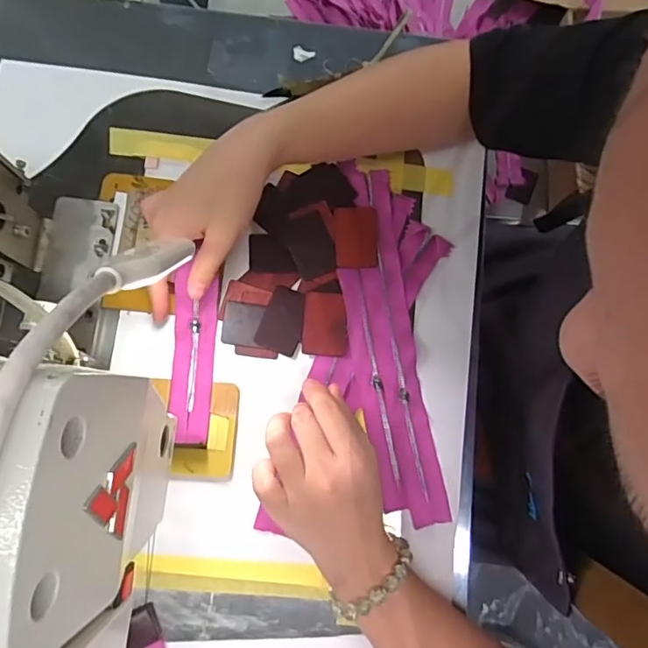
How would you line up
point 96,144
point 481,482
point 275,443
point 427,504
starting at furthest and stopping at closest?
1. point 481,482
2. point 96,144
3. point 427,504
4. point 275,443

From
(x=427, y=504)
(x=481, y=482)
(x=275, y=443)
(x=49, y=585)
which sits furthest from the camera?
(x=481, y=482)

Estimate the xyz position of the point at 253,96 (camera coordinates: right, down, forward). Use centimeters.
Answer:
(-6.3, -20.2, 47.0)

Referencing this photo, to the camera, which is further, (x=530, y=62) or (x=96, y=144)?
(x=96, y=144)

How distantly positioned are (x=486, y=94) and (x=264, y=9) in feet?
2.041

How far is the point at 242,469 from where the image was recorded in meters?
0.409

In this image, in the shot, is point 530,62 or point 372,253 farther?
point 372,253

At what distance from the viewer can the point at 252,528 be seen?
401 mm

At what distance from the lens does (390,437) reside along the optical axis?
1.374 feet

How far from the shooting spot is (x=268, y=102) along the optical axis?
468mm

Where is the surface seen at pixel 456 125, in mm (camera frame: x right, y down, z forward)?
(110, -164, 436)

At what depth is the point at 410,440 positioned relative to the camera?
1.383 feet

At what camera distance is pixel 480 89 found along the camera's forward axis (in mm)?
408

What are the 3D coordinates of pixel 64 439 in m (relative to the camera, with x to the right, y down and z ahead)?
(-0.087, 0.038, 0.176)

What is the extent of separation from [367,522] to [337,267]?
203 mm

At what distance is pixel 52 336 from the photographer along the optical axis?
0.177m

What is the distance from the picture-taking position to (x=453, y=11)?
2.628 feet

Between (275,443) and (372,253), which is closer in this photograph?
(275,443)

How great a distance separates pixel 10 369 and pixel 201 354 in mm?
260

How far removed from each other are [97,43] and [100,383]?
0.410 metres

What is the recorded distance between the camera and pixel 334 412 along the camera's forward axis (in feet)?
1.099

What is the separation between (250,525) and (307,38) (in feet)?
1.381

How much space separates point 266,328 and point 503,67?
26.3 cm
